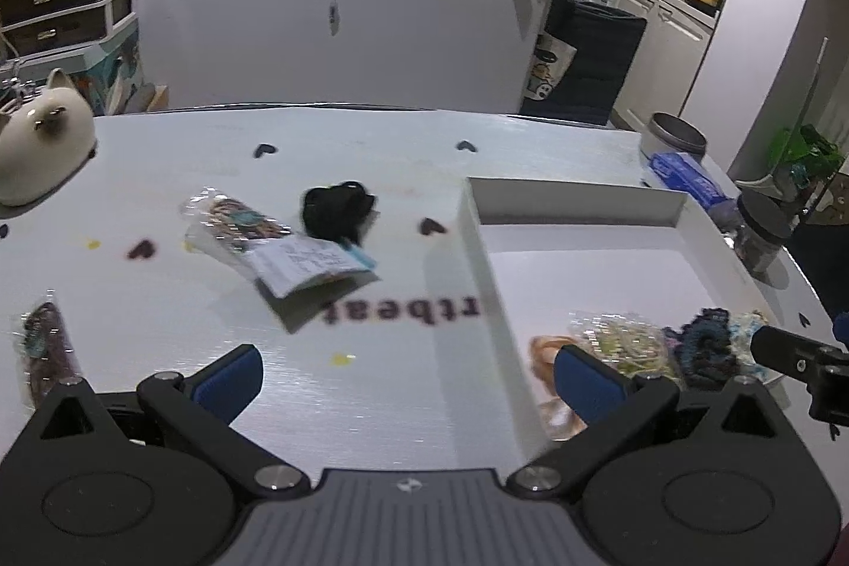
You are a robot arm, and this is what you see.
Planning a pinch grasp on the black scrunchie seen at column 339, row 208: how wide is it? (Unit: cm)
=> Approx. 6.4 centimeters.
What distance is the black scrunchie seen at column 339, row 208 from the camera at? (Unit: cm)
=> Approx. 39.4 centimeters.
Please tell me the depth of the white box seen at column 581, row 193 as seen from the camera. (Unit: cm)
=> Approx. 46.9 centimeters.
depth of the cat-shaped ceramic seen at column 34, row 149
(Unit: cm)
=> Approx. 36.4 centimeters.
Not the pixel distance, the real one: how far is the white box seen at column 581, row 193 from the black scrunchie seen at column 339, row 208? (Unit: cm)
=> Approx. 27.0 centimeters.
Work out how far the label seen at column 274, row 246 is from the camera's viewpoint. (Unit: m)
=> Approx. 0.368 meters.
